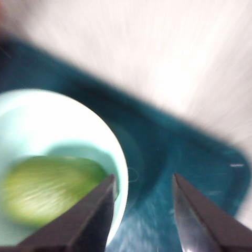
line length the bowl at pixel (2, 131) to point (34, 133) - 2.3 centimetres
far object the bowl at pixel (2, 131) vs the green avocado at pixel (44, 189) - The bowl
point (250, 237) z distance from camera - 6.7 centimetres
